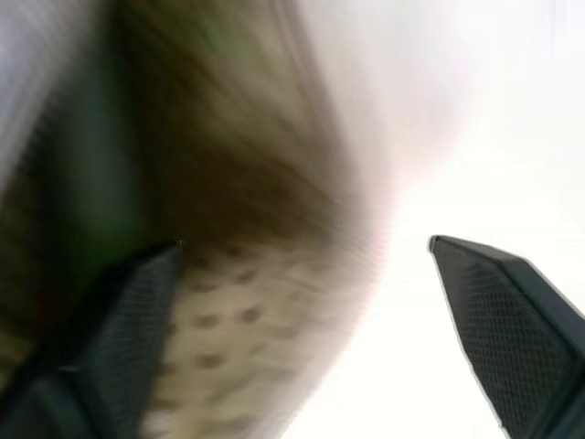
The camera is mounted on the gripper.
Camera distance of point (37, 226), in centimeters? Leave out the unit.
9.9
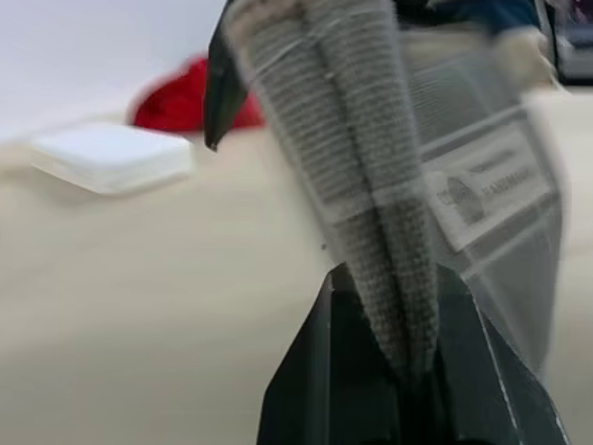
Camera distance of point (413, 226), in centimeters? Leave out the unit.
6.1
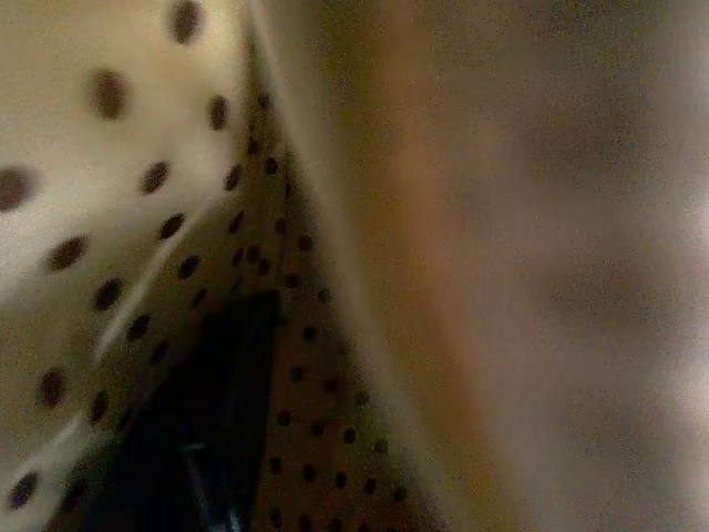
Camera distance of point (320, 48), in centimeters? Leave out the unit.
6.9
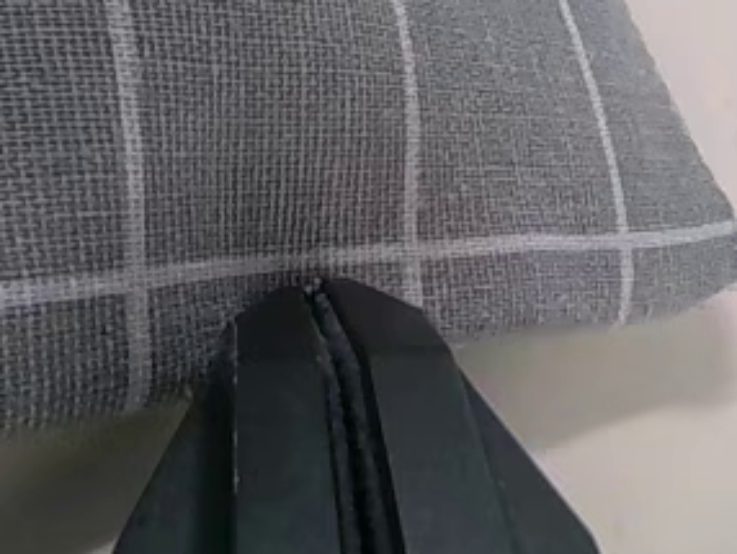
Camera distance of point (529, 459), in centimeters? Leave out the unit.
7.4
